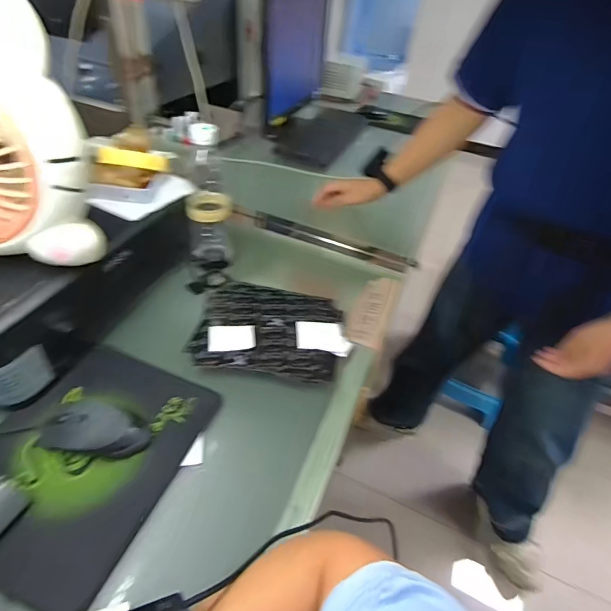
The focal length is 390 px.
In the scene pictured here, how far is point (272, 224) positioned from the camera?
1116mm

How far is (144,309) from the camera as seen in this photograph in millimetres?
570

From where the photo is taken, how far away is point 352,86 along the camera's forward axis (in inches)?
57.84

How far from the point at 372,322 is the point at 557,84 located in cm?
42.6

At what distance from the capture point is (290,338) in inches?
21.89

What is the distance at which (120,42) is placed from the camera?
0.654m

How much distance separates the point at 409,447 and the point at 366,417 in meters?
0.165

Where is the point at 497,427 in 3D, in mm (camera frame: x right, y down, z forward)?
(455, 290, 935)

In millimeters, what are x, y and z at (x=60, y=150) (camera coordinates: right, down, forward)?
(-227, -144, 366)

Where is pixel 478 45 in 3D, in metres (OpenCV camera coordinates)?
(0.270, -0.406, 0.616)

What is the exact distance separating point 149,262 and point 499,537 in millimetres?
1106

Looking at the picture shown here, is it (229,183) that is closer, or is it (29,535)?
(29,535)

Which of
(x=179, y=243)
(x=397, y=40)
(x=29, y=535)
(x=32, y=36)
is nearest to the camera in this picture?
(x=32, y=36)

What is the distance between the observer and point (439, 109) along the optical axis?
2.290ft

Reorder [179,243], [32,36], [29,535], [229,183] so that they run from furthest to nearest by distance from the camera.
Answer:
[229,183] > [179,243] > [29,535] > [32,36]

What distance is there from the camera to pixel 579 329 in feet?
1.899

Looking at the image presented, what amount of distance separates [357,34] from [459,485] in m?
1.739

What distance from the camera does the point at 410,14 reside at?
1588 mm

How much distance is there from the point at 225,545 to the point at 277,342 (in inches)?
9.81

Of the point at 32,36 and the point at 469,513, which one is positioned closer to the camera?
the point at 32,36

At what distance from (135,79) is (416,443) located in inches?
48.10

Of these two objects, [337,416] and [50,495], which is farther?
[337,416]

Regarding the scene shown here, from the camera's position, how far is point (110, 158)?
0.544m
